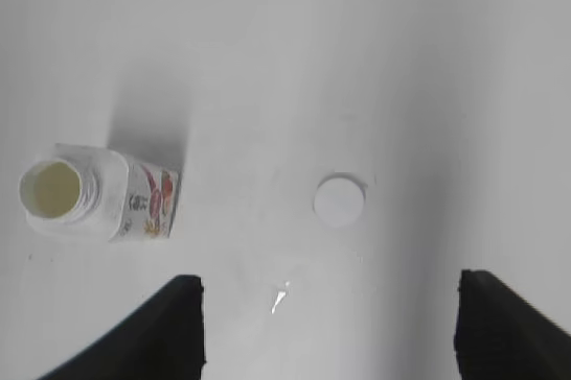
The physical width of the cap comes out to 40 mm.
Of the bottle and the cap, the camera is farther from the cap.
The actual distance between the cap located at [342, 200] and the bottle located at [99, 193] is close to 174 mm.
